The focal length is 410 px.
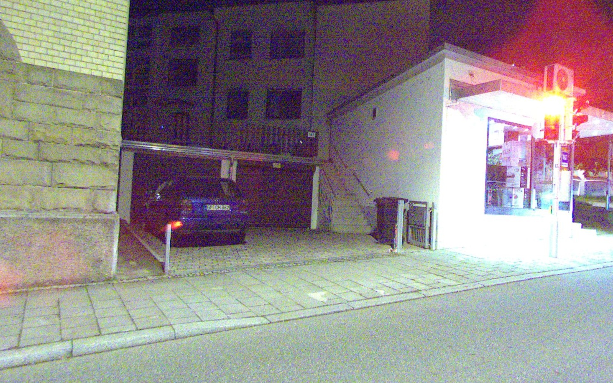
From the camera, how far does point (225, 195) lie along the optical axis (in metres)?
8.27

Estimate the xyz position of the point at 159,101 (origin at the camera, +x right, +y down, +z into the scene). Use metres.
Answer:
(-6.83, -4.05, 19.08)

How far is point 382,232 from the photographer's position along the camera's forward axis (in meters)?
9.90

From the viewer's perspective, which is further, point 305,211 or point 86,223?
point 305,211

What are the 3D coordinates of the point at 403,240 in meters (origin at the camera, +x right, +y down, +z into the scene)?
(2.32, 1.12, 9.85)

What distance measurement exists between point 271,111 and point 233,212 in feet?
40.0

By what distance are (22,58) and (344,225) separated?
352 inches

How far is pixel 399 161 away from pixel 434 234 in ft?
7.81

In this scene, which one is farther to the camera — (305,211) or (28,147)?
(305,211)

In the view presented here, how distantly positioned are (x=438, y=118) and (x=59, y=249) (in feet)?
24.4

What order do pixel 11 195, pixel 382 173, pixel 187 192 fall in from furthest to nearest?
pixel 382 173 → pixel 187 192 → pixel 11 195

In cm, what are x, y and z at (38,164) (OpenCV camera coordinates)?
(-338, -33, 516)

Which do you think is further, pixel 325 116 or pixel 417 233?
pixel 325 116

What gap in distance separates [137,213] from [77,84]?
7211 millimetres

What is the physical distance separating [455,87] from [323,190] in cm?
574

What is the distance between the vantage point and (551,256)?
8.31m

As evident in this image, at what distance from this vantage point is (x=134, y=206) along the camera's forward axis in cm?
1188

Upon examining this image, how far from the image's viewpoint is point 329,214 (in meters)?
12.7

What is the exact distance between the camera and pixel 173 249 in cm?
763

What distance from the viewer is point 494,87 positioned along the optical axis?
8093mm

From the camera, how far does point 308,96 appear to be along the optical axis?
1811 centimetres

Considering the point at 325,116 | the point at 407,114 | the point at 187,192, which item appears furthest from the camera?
the point at 325,116

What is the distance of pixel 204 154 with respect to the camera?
12570 mm
